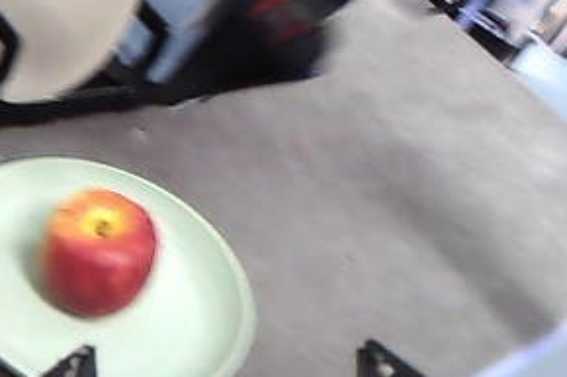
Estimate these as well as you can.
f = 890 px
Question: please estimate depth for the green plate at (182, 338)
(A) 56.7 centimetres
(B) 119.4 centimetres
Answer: A

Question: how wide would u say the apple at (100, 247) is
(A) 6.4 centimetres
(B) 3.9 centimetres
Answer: A

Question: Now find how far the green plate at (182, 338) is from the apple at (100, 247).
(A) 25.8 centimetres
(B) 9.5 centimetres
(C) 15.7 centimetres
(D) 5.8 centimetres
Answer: B

